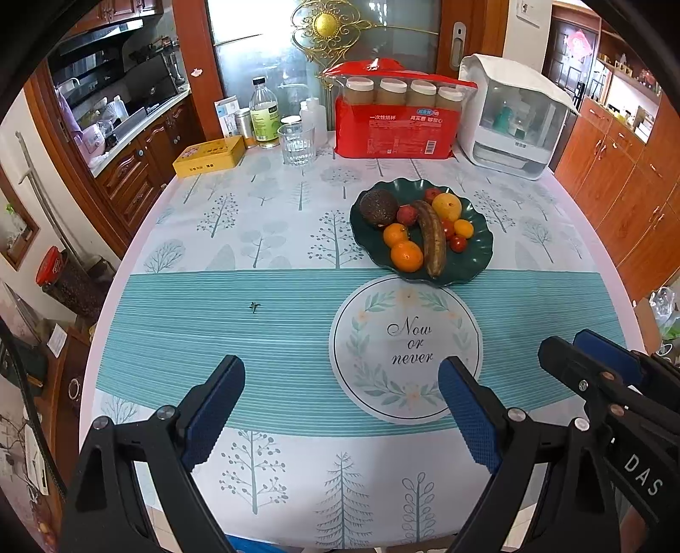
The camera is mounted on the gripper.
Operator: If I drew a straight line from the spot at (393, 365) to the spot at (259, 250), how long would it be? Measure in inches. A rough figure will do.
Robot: 11 inches
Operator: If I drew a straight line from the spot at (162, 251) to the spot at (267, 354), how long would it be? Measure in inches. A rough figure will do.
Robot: 12 inches
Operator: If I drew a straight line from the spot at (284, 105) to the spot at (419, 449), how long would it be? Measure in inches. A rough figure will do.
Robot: 30 inches
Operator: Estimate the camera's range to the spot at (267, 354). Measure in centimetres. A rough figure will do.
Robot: 32 centimetres
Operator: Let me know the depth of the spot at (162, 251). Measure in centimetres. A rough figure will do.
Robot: 42 centimetres
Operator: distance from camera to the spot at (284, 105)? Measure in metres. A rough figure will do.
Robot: 0.56 metres
